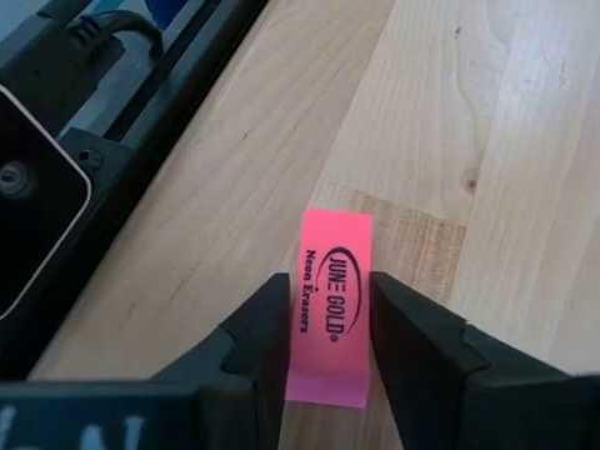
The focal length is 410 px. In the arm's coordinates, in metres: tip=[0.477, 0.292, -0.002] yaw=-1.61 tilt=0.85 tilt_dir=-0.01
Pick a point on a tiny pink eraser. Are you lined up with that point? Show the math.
Tiny pink eraser: pixel (334, 308)
Where the gripper would land if lowered straight down: (335, 293)
Error right in the image ~ -0.001 m
Error up in the image ~ -0.005 m
Image right, in the arm's axes = (cos(yaw), sin(yaw)) = (cos(-1.61), sin(-1.61)) = (-0.039, -0.999)
Image up, in the arm's axes = (-sin(yaw), cos(yaw)) = (0.999, -0.039)
Move = error right * image right + error up * image up = -0.001 * (-0.039, -0.999) + (-0.005) * (0.999, -0.039) = (-0.005, 0.001) m
Goal = tip + move = (0.477, 0.292) + (-0.005, 0.001) = (0.472, 0.293) m
Distance to move = sqrt((-0.005)**2 + 0.001**2) = 0.005 m
Lined up (within 0.02 m)? 0.005 < 0.02, so yes
